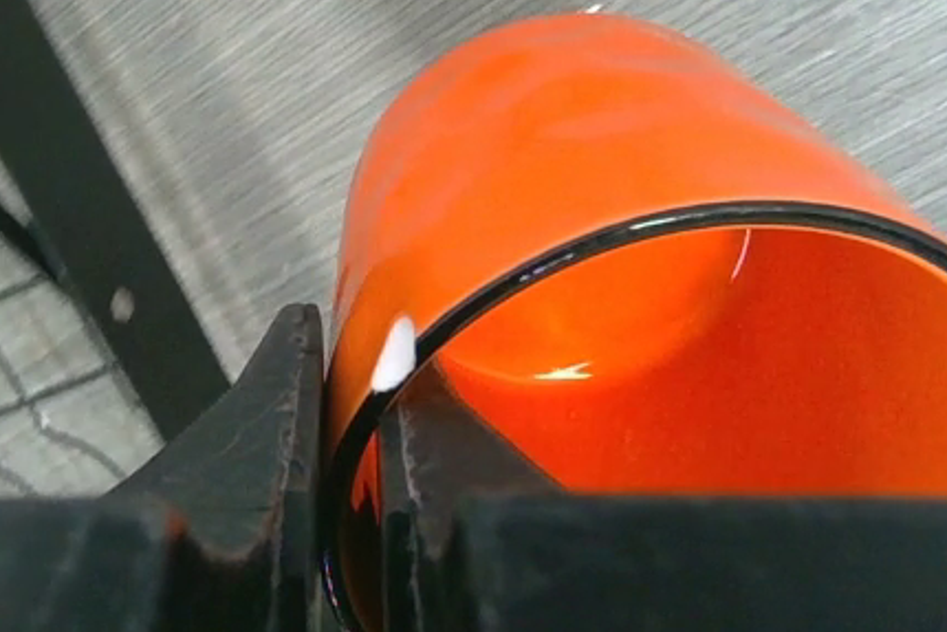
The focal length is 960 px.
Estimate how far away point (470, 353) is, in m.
0.188
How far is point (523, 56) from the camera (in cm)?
14.8
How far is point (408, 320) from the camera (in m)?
0.104
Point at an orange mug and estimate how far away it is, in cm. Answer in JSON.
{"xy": [686, 302], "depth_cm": 18.0}
